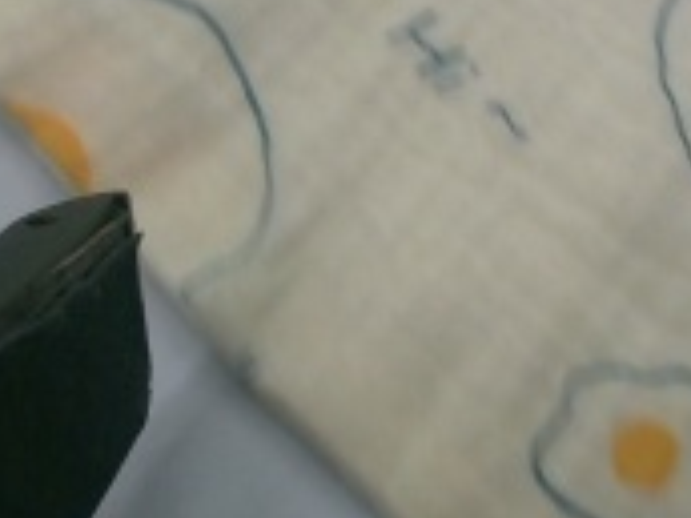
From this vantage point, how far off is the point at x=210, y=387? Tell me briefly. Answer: From the lens, the point at x=210, y=387 is about 12.7 cm away.
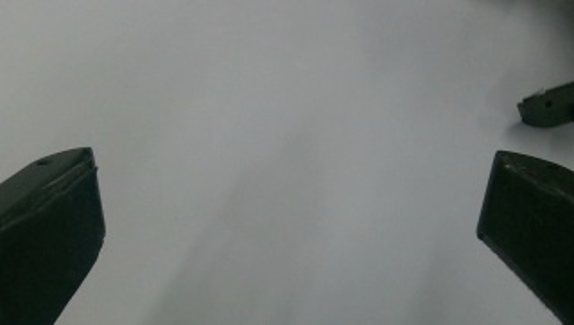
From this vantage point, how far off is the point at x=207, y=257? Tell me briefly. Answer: From the lens, the point at x=207, y=257 is about 15.4 cm away.
